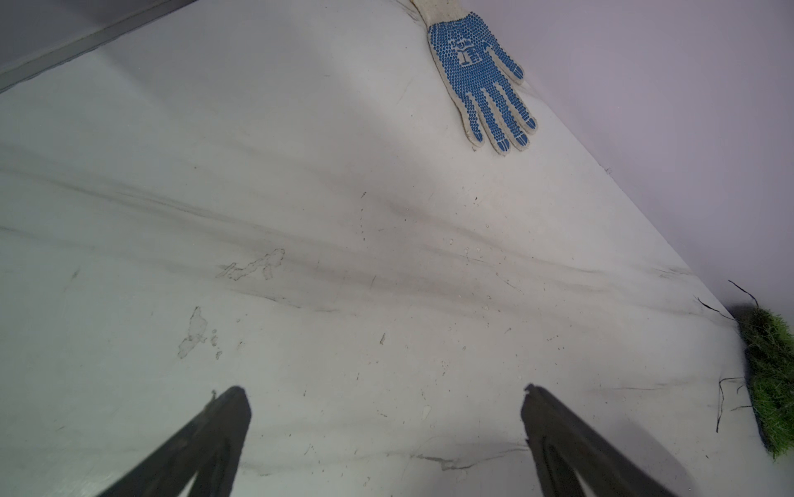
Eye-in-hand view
In the image, to point at the blue-dotted white knit glove, up or down for the end effector?
(1) down (2) up
Answer: (2) up
Would the gripper still be short of the blue-dotted white knit glove after advancing 24 centimeters in the direction it points?
(1) No (2) Yes
Answer: (2) Yes
Should the hand be moved left or right to match up with the blue-dotted white knit glove?
(1) left (2) right
Answer: (2) right
